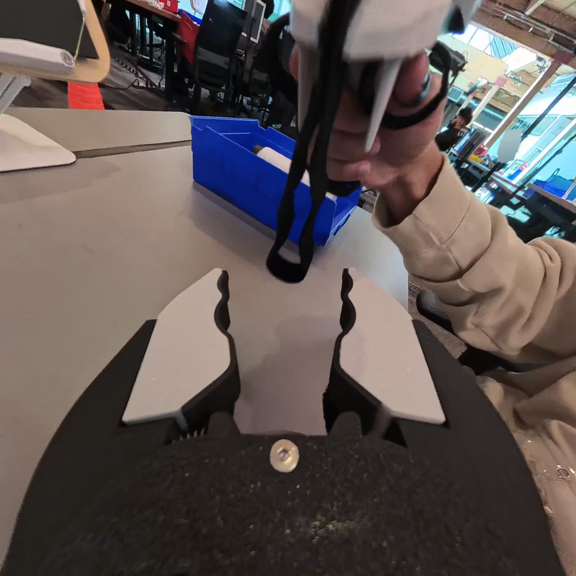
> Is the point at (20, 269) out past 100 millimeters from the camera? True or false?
True.
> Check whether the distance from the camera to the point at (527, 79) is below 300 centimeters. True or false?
False.
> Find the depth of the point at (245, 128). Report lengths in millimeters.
525 millimeters.
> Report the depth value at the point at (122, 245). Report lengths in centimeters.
29.0 centimeters.
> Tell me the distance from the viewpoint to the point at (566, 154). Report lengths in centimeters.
279.4 centimeters.
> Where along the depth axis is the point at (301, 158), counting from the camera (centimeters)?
11.1 centimeters.
